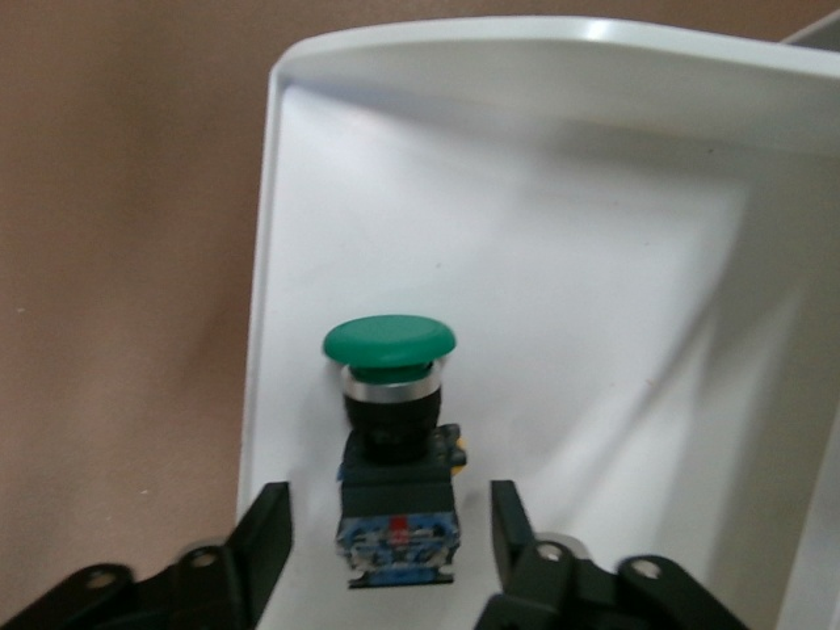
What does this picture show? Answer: It shows a robot gripper positioned around a green-capped push button switch in a white bin.
In the camera's picture, would you move the gripper up or down to point at the button @ column 389, row 452? Answer: Shift up.
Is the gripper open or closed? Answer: The gripper is open.
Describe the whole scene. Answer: A push button switch with a green mushroom-shaped cap, a silver collar and a black and blue body lies in a white bin. Two black gripper fingers reach in from the bottom of the view, one on either side of the switch. The bin rests on a plain brown surface.
